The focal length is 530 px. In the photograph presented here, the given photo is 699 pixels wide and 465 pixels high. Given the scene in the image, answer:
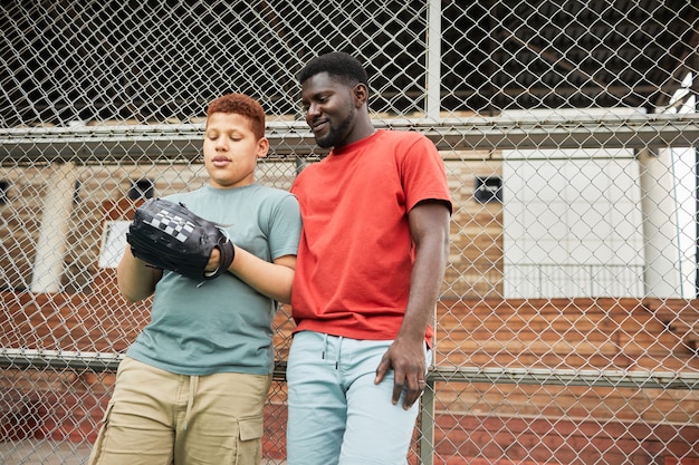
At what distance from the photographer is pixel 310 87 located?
174 centimetres

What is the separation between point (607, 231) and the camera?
35.1ft

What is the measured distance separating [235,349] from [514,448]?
3776mm

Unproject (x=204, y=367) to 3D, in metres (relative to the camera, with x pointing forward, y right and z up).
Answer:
(1.61, -0.44, -0.41)

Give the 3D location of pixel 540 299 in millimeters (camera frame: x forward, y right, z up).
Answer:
(6219, 2253, -788)

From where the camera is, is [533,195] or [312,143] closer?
[312,143]

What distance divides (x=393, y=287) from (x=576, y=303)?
5807 mm

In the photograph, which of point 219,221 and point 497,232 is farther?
point 497,232

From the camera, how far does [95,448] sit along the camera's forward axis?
5.25 feet

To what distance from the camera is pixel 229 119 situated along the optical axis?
1.86 meters

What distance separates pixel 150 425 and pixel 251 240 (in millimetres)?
641

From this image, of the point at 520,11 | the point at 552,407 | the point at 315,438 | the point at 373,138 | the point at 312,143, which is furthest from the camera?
the point at 520,11

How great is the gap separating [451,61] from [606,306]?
420 centimetres

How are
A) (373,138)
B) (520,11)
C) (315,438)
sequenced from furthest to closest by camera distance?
(520,11), (373,138), (315,438)

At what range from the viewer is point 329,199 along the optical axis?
1726 mm

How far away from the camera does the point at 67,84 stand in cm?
724

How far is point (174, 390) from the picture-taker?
1609 millimetres

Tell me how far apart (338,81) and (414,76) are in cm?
752

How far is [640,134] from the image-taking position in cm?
210

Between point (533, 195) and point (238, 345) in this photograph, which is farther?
point (533, 195)

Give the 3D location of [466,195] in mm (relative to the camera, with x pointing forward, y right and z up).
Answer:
(10711, 2364, 747)

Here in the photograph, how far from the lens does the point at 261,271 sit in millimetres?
1648

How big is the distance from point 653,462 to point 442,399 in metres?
2.29
